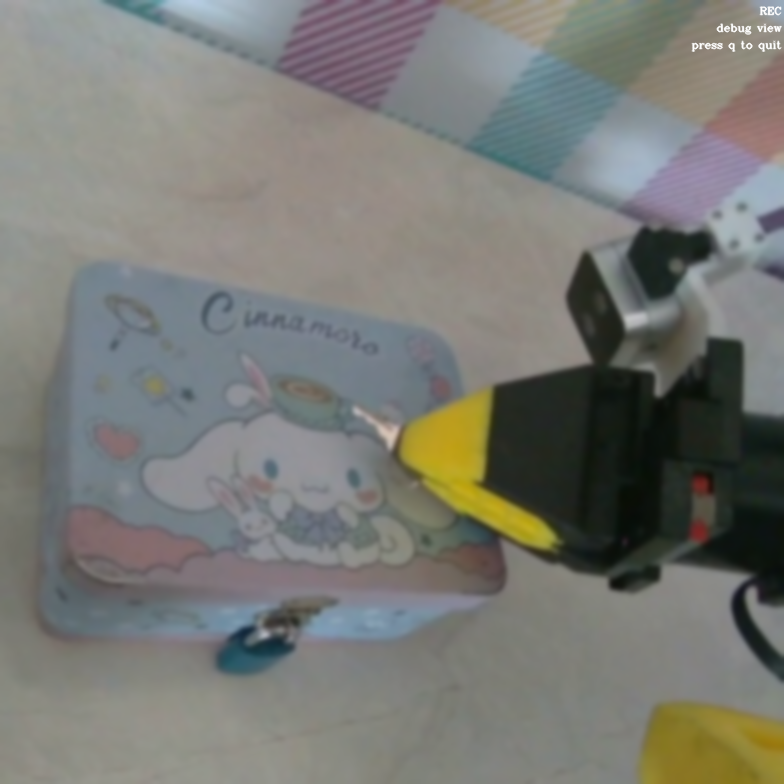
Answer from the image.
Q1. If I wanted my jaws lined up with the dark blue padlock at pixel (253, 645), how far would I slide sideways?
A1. 1.6 cm to the left

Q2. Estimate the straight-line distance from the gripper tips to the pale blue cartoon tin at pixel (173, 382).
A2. 19.5 cm

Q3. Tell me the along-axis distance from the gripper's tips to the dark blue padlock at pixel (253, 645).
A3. 16.0 cm

